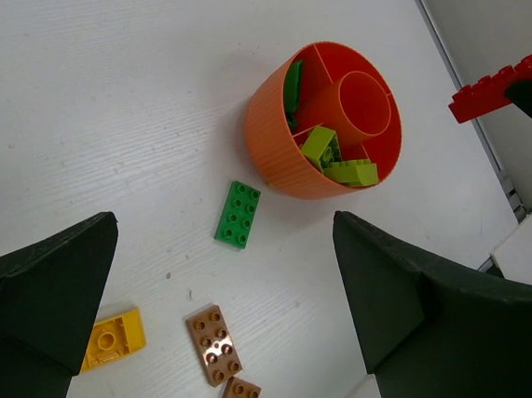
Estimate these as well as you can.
To bring the red brick located at (490, 91) into the middle of the view after focusing on the yellow brick located at (114, 340), should I tell the operator to pan left or right?
right
Which half of the photo could be discarded by mistake without losing the yellow brick located at (114, 340), left or right?
right
In image terms, which way, left or right, should the gripper shift to go from the red brick located at (490, 91) over to the green brick located at (238, 214)?
left
